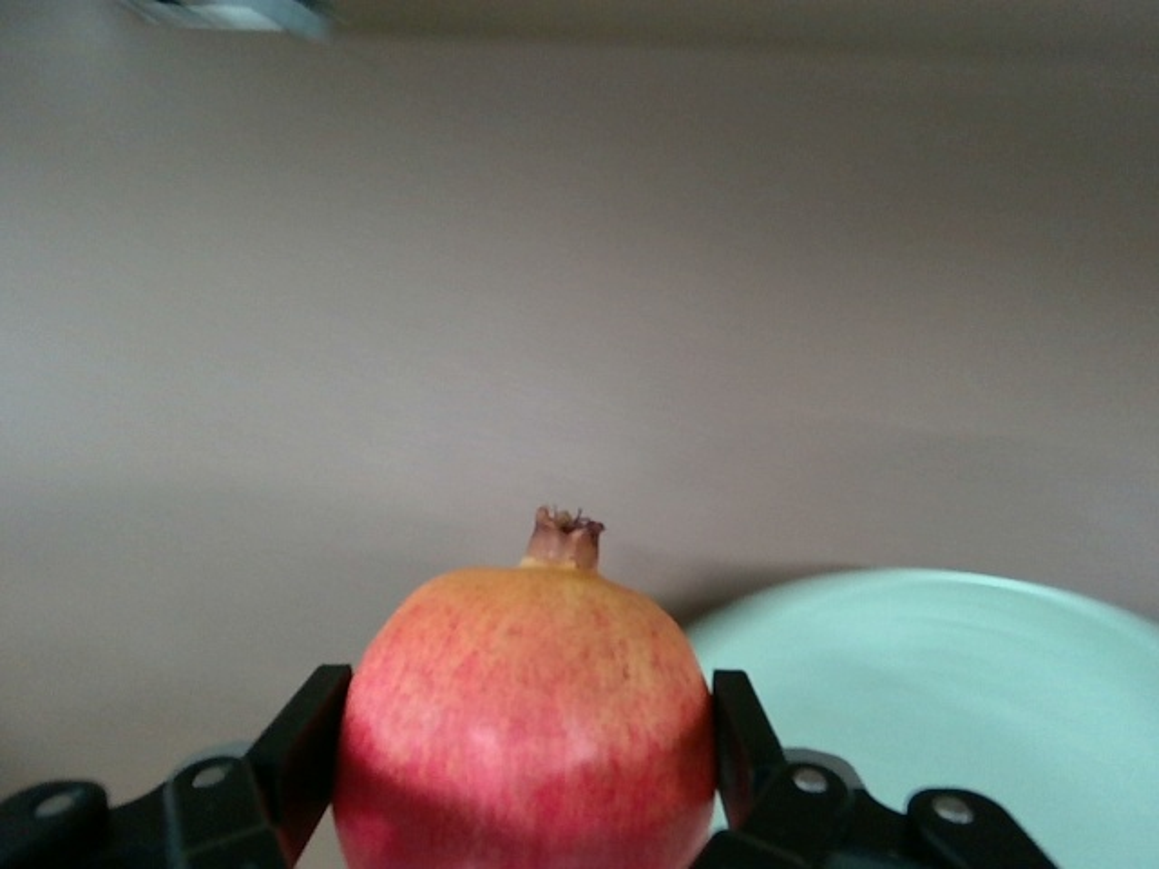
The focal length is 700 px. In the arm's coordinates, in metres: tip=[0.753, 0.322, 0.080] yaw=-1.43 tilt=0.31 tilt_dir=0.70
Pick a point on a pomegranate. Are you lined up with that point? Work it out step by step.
Pomegranate: pixel (526, 716)
Where the gripper would land: (538, 692)
Offset right in the image ≈ 0.010 m
Offset up in the image ≈ 0.008 m (as if seen from straight overhead; perspective puts the point's pixel below the landing spot)
Image right, in the arm's axes = (cos(yaw), sin(yaw)) = (cos(-1.43), sin(-1.43)) = (0.140, -0.990)
Image up, in the arm's axes = (-sin(yaw), cos(yaw)) = (0.990, 0.140)
Move = offset right × image right + offset up × image up = 0.010 × (0.140, -0.990) + 0.008 × (0.990, 0.140) = (0.009, -0.009) m
Target = tip + move = (0.753, 0.322) + (0.009, -0.009) = (0.762, 0.313) m
Distance to move = √(0.009² + (-0.009)²) = 0.013 m
Lined up (within 0.02 m)? 0.013 < 0.02, so yes
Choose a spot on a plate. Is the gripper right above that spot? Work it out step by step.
Plate: pixel (942, 688)
Where the gripper would land: (538, 692)
Offset right in the image ≈ 0.113 m
Offset up in the image ≈ -0.014 m
Image right, in the arm's axes = (cos(yaw), sin(yaw)) = (cos(-1.43), sin(-1.43)) = (0.140, -0.990)
Image up, in the arm's axes = (-sin(yaw), cos(yaw)) = (0.990, 0.140)
Move = offset right × image right + offset up × image up = 0.113 × (0.140, -0.990) + (-0.014) × (0.990, 0.140) = (0.002, -0.114) m
Target = tip + move = (0.753, 0.322) + (0.002, -0.114) = (0.755, 0.208) m
Distance to move = √(0.002² + (-0.114)²) = 0.114 m
Lined up (within 0.02 m)? 0.114 ≥ 0.02, so no
